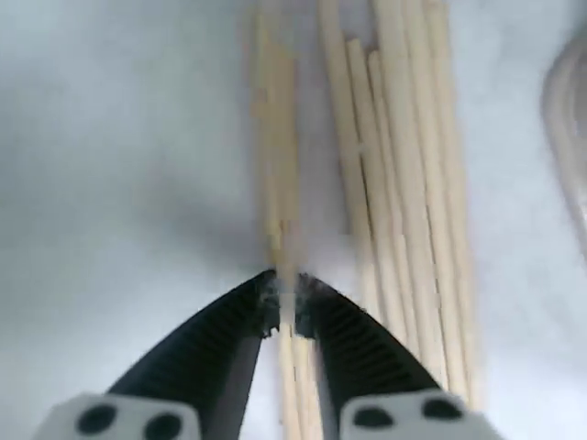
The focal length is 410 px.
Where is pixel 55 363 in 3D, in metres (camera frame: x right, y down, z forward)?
(-0.081, 0.047, 0.135)

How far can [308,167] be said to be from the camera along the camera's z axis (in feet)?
0.431

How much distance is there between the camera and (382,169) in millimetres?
132

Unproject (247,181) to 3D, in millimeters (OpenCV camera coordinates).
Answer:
(-17, -12, 130)

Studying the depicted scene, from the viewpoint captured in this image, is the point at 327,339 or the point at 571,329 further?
the point at 571,329

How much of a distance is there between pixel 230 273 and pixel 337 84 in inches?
2.69

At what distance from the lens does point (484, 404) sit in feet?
0.501

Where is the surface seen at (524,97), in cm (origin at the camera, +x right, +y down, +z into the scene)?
(6.9, -3.8, 13.0)

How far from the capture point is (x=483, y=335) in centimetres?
14.7

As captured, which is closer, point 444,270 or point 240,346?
point 240,346

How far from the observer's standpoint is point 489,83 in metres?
0.128

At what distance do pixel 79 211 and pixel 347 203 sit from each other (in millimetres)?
83

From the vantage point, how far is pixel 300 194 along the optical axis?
5.22 inches

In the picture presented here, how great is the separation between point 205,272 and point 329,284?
0.041 m

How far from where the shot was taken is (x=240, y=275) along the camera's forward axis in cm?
13.6

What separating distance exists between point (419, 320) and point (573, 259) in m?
0.057

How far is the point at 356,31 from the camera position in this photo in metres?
0.123

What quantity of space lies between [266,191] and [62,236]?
63 millimetres

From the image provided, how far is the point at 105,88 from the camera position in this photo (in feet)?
0.390

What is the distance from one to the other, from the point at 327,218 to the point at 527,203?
0.219 ft
